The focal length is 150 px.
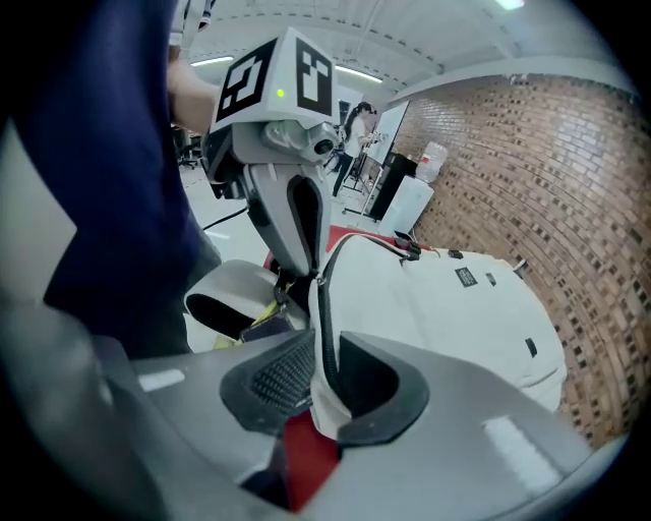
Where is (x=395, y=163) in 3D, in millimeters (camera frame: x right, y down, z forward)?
(919, -1283, 1821)

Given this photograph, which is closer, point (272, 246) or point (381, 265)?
point (272, 246)

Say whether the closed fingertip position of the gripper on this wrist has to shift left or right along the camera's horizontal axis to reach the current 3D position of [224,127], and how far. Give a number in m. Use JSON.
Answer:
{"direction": "left", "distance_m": 0.064}

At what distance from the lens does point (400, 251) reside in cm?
31.3

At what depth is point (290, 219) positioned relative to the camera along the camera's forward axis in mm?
120

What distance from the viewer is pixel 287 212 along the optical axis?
11.7 cm

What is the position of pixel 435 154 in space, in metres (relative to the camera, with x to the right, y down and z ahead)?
(1.140, -1.088, 1.248)

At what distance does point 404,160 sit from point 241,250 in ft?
7.64

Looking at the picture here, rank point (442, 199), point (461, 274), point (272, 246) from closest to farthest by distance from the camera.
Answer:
point (272, 246) → point (461, 274) → point (442, 199)

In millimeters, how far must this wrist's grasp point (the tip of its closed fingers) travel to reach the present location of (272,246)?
75

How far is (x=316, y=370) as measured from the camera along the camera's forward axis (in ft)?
0.33

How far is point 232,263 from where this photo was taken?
15.7cm

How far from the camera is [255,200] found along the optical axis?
103mm

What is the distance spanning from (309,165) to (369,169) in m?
3.43

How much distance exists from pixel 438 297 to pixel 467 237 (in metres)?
1.44

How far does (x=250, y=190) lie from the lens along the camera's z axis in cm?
10.0

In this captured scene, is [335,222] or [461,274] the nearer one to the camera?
[461,274]

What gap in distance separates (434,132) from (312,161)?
8.736 ft

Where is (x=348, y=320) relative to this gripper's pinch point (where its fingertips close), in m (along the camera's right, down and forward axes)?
(0.029, 0.015, 0.050)

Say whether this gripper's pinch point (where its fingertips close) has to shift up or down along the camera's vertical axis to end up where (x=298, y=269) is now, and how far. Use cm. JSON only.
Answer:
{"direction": "up", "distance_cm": 4.2}

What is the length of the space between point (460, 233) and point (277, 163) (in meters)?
1.70

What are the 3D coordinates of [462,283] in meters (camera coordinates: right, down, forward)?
(0.237, 0.047, 0.218)

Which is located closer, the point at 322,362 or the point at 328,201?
the point at 322,362

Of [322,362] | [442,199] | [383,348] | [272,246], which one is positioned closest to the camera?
[383,348]

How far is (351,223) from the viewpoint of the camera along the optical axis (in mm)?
2165

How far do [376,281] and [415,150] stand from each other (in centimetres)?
284.8

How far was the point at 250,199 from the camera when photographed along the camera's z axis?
105 mm
